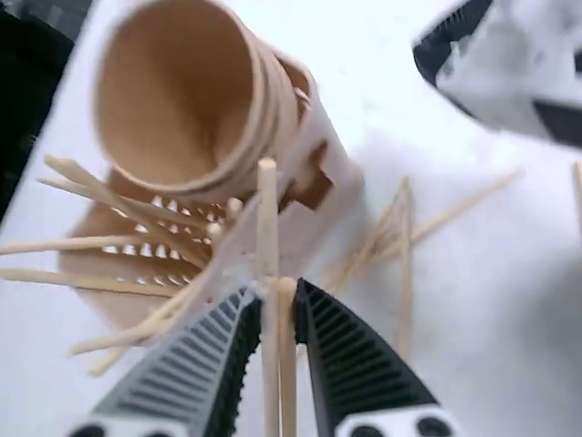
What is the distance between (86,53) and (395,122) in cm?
34.3

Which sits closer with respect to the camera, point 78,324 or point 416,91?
point 416,91

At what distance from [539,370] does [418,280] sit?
96mm

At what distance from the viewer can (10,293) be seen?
1.500ft

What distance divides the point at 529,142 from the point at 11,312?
52.9cm

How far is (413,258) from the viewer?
1.018 feet

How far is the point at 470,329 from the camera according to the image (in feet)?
0.960

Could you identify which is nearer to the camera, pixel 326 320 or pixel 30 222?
pixel 326 320

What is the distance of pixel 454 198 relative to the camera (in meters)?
0.304

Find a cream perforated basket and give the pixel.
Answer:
(314,177)

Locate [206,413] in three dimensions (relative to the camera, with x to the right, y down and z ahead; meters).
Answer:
(-0.016, 0.037, 0.079)

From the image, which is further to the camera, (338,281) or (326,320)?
(338,281)

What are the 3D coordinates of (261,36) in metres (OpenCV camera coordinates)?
(-0.027, -0.162, 0.366)

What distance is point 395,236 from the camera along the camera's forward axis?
31.6 cm

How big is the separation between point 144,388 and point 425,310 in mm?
256

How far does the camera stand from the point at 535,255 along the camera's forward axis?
28.4 centimetres

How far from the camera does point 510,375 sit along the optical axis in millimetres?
281

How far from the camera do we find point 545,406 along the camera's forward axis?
0.893 feet
